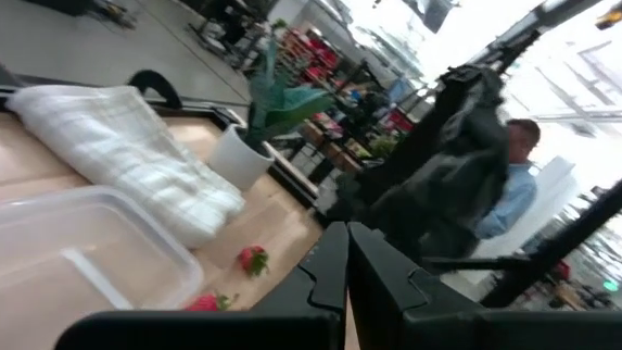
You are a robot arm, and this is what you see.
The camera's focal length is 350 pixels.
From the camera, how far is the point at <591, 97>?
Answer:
362.5 cm
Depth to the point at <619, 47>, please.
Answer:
299.9 cm
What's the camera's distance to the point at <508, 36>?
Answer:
217.2 cm
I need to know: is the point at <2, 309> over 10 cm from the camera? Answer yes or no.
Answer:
Yes
